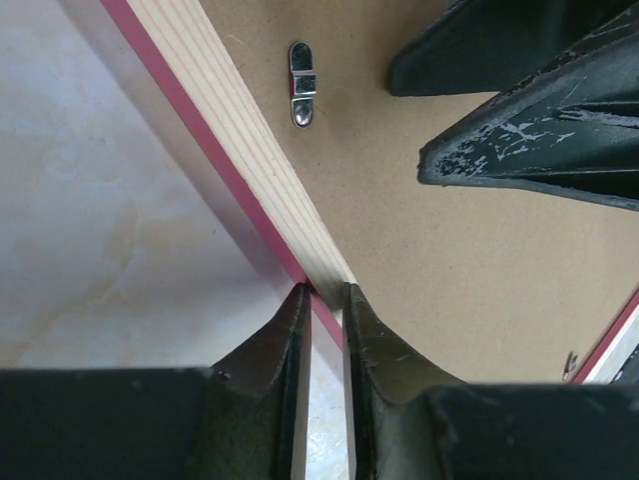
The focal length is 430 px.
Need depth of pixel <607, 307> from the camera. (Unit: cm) It's about 31.7 centimeters away.
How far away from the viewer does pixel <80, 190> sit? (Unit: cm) About 11.3 centimeters from the camera.
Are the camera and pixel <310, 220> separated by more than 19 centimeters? No
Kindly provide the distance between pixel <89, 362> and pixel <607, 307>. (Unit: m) Just about 0.342 meters.
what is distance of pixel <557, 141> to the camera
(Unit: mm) It's about 108 millimeters away.
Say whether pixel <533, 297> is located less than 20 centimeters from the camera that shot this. No
